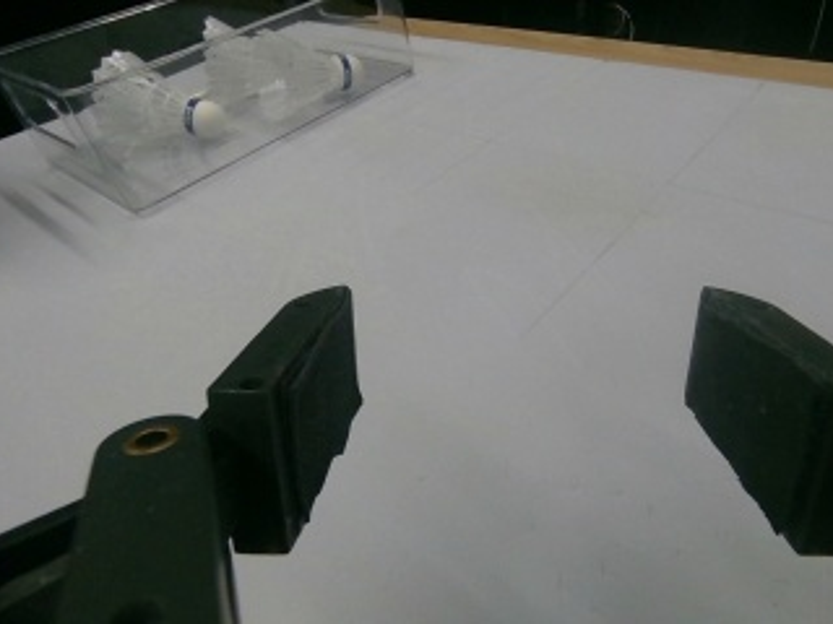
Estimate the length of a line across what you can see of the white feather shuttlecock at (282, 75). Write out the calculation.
Actual size ~ 4.9 cm
Opposite edges: (276, 113), (289, 36)
Size in the image = sqrt((289 - 276)**2 + (113 - 36)**2) = 78 px
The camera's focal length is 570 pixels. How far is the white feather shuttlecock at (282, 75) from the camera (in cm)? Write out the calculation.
Depth = focal length * actual size / size in the image = 570 * 4.9 / 78 = 35.8 cm
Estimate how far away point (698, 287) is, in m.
0.233
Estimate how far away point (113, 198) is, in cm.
34.4
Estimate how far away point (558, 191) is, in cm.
29.9
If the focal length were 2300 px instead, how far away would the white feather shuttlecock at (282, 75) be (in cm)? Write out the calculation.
Depth = focal length * actual size / size in the image = 2300 * 4.9 / 78 = 144.5 cm
